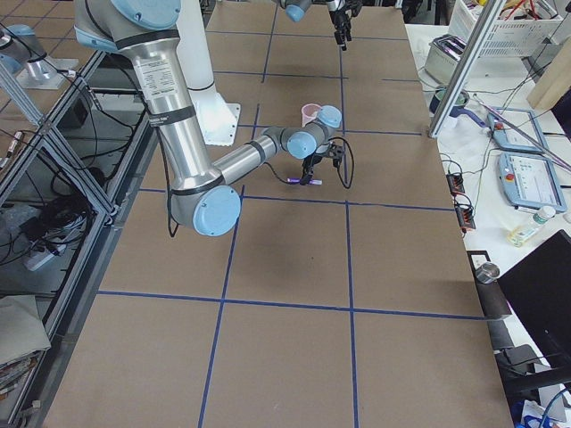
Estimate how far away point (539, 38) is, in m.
1.900
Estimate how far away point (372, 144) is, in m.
1.417
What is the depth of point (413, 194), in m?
1.264
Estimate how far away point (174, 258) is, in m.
1.111
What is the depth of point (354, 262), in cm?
109.8
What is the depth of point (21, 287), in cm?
180.9
